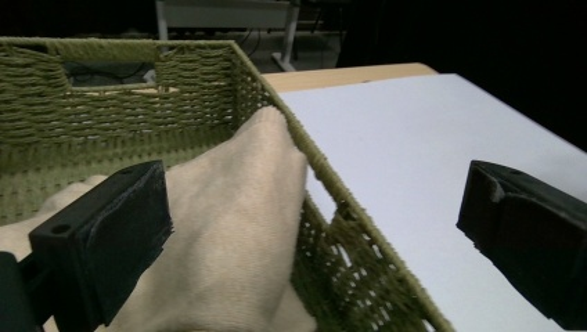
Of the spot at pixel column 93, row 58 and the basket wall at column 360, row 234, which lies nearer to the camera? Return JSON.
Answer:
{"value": "basket wall at column 360, row 234"}
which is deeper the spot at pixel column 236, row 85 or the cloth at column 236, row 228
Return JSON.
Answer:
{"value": "spot at pixel column 236, row 85"}
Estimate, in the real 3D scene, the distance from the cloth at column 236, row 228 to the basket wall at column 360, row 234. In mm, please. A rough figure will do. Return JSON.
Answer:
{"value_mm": 88}
